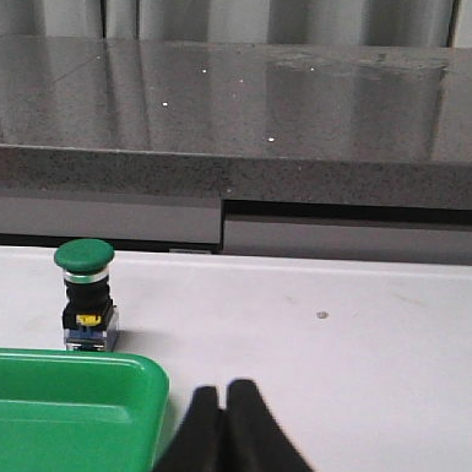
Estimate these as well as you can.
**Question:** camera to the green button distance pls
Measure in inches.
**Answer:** 15.2

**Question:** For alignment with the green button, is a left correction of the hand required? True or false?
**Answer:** True

